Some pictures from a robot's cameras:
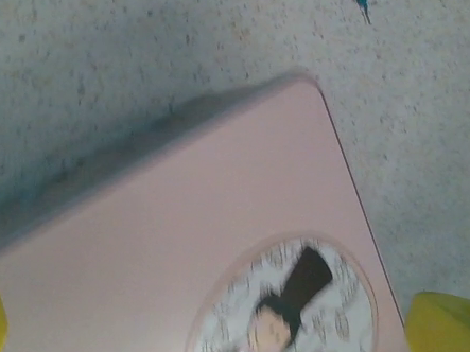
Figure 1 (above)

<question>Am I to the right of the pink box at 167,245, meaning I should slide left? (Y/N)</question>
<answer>Y</answer>
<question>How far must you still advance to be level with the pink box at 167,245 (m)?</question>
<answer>0.061</answer>
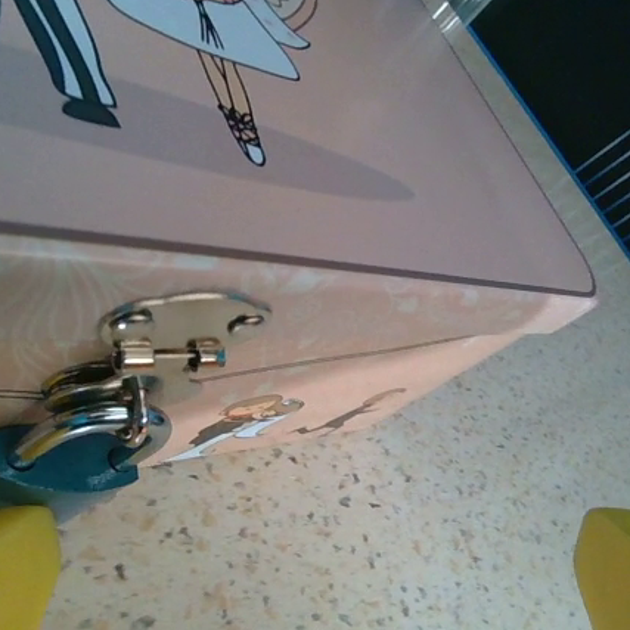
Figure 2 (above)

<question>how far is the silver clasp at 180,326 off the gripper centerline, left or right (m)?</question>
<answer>0.017 left</answer>
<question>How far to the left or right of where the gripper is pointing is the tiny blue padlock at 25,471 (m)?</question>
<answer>0.041 left</answer>
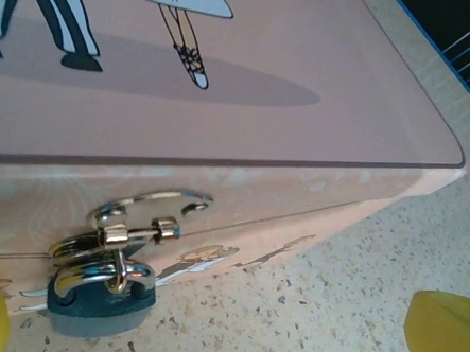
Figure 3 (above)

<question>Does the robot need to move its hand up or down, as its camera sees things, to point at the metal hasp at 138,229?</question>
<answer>up</answer>
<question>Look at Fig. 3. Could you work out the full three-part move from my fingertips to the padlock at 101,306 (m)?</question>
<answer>0.022 left, 0.004 up, 0.003 back</answer>
